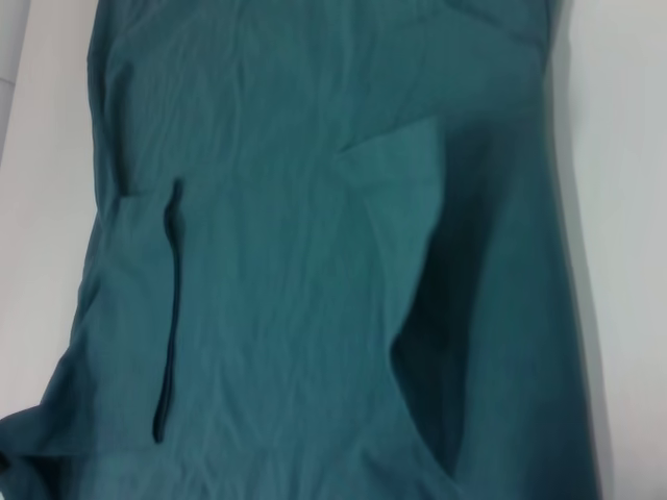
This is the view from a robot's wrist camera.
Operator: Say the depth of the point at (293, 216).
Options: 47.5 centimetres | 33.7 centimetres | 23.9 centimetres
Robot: 33.7 centimetres
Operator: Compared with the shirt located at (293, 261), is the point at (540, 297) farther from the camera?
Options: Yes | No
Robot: No
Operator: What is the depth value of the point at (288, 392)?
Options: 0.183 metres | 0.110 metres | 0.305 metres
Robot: 0.305 metres
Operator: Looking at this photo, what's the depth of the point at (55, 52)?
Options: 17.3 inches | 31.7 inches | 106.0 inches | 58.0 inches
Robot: 31.7 inches
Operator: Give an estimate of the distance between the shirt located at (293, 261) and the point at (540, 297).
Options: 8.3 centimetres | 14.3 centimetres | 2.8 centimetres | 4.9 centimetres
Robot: 14.3 centimetres
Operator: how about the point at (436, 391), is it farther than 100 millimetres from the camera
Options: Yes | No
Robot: Yes
